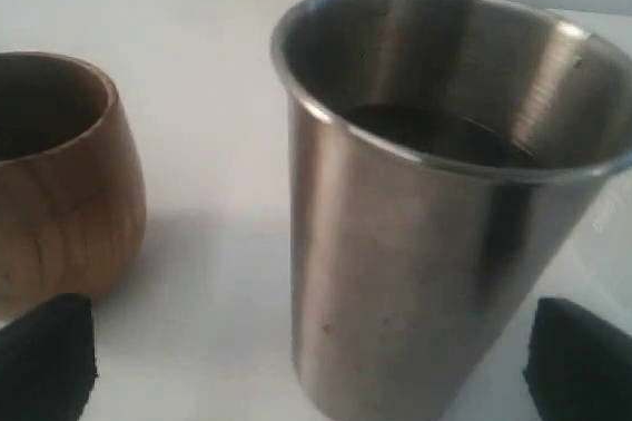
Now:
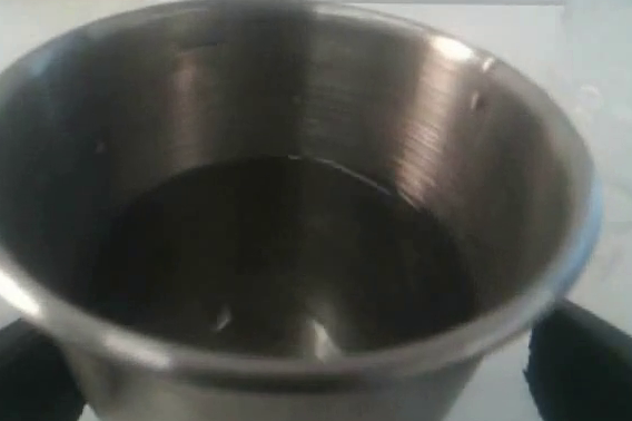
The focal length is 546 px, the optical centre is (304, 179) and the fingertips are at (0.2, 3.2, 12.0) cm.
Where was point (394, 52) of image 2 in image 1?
[528, 32]
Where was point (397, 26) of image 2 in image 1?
[533, 12]
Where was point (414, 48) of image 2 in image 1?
[542, 29]
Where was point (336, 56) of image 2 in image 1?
[485, 32]
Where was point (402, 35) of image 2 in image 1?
[535, 19]
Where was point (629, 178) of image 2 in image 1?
out of view
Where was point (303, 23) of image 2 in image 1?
[467, 6]
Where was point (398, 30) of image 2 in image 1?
[534, 15]
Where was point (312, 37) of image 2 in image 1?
[471, 16]
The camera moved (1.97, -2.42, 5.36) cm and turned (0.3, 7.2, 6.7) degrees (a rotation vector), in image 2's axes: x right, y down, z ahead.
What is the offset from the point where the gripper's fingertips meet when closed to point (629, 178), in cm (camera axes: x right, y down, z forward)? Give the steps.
Same point in image 1: out of view, so can't triangulate
Depth by eye ≈ 30.1 cm
Right of the camera ≈ 17.7 cm
Down from the camera ≈ 0.0 cm
From the fingertips = (right, down, depth) - fingertips = (17.7, 0.0, 30.1) - (0.2, 3.2, 12.0) = (17.5, -3.2, 18.1) cm
Would closing now pinch that exact spot? no
